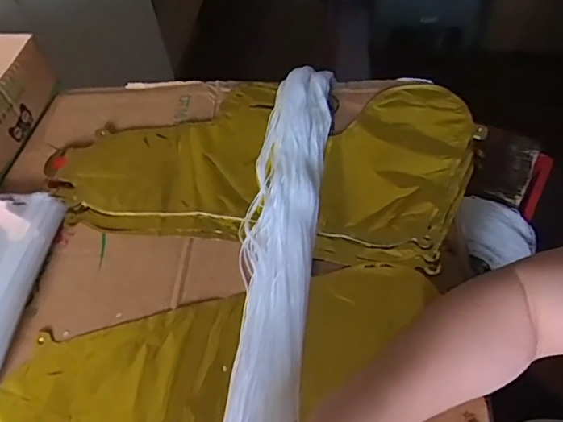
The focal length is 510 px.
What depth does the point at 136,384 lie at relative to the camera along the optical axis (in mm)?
394

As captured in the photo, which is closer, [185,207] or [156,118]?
[185,207]

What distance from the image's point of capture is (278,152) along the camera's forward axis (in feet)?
1.66

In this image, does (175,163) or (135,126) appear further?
(135,126)

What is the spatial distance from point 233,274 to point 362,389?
0.569 feet

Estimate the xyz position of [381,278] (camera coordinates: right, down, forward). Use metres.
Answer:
(0.086, 0.058, 0.442)

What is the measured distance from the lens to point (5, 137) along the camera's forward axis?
541 mm

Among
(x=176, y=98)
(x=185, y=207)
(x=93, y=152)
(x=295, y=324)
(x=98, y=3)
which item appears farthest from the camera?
(x=98, y=3)

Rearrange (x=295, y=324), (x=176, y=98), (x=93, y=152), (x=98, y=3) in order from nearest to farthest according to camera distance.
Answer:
(x=295, y=324), (x=93, y=152), (x=176, y=98), (x=98, y=3)

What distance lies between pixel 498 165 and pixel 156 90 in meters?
0.54

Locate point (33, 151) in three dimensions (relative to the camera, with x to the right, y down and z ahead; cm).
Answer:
(-27.9, -6.7, 57.3)

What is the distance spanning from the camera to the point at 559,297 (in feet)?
1.18

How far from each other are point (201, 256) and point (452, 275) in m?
0.23

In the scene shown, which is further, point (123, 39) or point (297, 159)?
point (123, 39)

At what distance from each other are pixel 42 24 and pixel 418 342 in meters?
1.24

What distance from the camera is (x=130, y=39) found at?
137.9 centimetres

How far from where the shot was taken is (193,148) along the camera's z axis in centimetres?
53.0

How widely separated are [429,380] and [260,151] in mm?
302

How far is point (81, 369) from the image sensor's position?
1.335 feet

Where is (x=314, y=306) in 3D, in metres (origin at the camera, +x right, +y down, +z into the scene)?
(0.028, 0.083, 0.441)

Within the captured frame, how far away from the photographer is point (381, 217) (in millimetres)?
488

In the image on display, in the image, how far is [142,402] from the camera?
0.39 meters

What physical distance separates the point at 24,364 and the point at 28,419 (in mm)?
47
